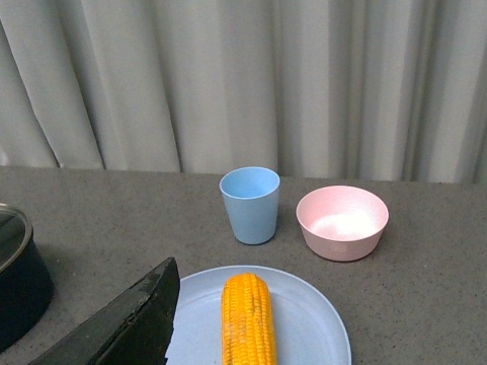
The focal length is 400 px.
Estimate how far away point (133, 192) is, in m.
0.652
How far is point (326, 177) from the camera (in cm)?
69.9
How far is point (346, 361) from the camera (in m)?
0.359
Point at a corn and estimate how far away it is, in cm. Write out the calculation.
Pixel: (247, 314)
Edge pixels: (223, 345), (274, 343)
Apparent size = sqrt((274 - 223)^2 + (345 - 343)^2) = 51 px
True size: about 4.5 cm
Distance = focal length * true size / apparent size = 400 * 4.5 / 51 = 35.3 cm
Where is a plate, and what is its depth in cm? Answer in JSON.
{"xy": [315, 359], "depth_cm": 37.7}
